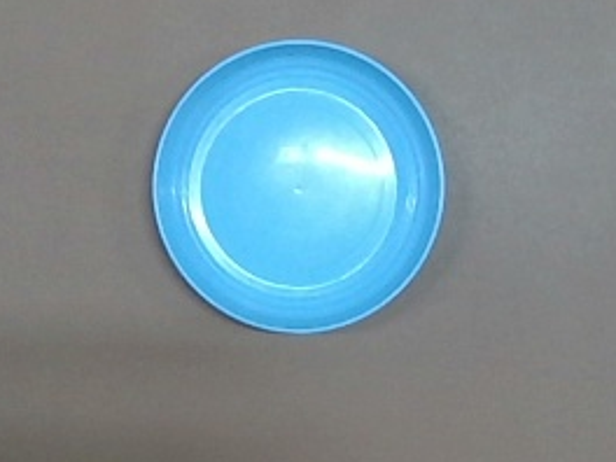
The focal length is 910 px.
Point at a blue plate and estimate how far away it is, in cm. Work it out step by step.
Location: (299, 187)
Edges: (196, 289), (400, 84)
Apparent size = √((400 − 196)² + (289 − 84)²) = 289 px
Real size ≈ 19.6 cm
Depth = focal length × real size ÷ apparent size = 910 × 19.6 ÷ 289 = 61.7 cm
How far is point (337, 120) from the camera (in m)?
0.625
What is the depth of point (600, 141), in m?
0.625
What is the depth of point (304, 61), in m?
0.615
